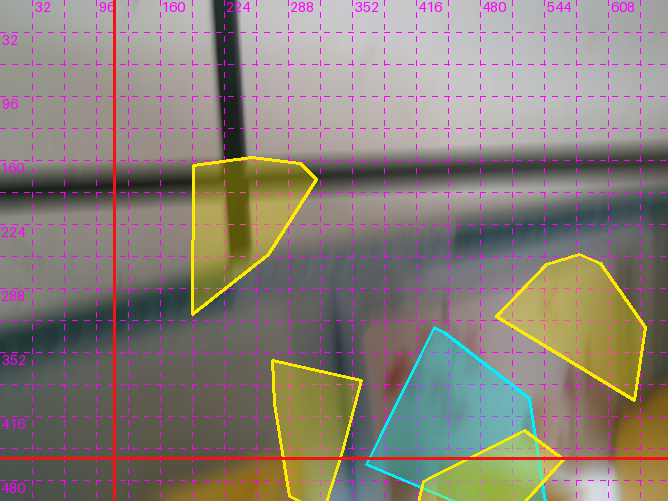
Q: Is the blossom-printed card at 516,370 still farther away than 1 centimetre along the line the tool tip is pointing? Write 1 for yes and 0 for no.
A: 1
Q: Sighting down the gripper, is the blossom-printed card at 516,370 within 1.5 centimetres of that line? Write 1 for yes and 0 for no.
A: 0
